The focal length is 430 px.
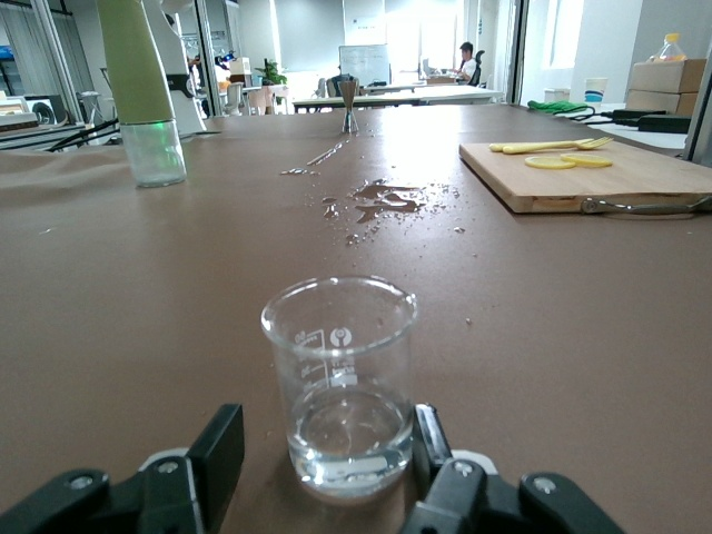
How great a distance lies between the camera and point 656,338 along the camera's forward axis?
212 millimetres

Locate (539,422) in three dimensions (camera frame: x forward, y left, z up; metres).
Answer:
(0.165, -0.069, -0.059)

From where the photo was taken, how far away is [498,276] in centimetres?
28.5

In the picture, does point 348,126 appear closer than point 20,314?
No

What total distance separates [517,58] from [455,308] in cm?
157.8

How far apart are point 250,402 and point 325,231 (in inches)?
8.65

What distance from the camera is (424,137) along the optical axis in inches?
35.69

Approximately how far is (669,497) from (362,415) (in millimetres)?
99

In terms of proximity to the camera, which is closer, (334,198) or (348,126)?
(334,198)

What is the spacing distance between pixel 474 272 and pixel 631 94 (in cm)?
119.1

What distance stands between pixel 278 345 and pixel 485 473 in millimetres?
77

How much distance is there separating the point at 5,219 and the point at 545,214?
56.4cm

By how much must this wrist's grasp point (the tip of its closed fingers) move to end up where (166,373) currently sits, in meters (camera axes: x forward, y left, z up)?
(0.040, 0.081, 0.010)

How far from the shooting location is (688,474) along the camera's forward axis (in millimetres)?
141

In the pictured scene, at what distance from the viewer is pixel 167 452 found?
0.512ft

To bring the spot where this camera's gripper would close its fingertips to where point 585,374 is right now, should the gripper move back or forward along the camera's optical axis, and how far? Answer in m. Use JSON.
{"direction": "forward", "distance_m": 0.026}

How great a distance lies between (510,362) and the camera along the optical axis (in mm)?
200

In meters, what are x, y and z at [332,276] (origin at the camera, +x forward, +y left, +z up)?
(0.297, 0.018, -0.005)

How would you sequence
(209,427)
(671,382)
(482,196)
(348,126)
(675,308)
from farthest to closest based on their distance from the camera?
(348,126) → (482,196) → (675,308) → (671,382) → (209,427)

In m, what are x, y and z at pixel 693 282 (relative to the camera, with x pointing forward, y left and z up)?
(0.265, -0.208, -0.008)

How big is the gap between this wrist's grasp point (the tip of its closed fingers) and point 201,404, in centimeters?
5.9

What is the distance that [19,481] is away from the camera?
150 millimetres

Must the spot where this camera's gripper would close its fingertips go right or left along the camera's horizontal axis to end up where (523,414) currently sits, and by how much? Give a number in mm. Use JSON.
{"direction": "right", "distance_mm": 76}

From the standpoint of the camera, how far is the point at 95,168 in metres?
0.73

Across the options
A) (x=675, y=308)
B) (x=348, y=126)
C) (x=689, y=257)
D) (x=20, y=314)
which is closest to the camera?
(x=675, y=308)

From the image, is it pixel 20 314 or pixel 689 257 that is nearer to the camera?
pixel 20 314

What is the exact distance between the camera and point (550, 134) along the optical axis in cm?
88.3
